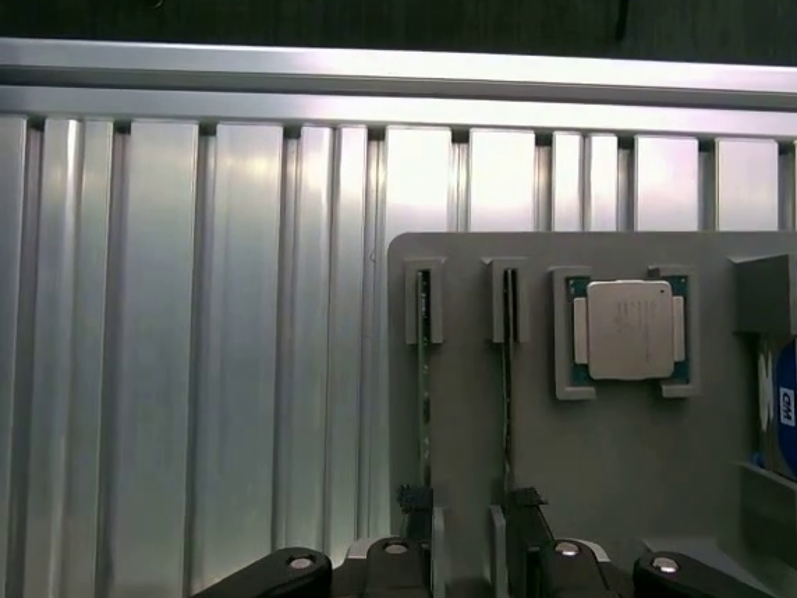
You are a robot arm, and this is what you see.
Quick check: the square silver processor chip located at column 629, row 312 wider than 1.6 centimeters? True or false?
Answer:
True
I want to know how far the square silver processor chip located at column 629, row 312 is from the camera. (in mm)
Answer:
238 millimeters
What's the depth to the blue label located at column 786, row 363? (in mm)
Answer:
227 millimeters
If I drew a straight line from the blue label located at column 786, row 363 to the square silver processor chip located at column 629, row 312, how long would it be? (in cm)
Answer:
6.7 centimeters
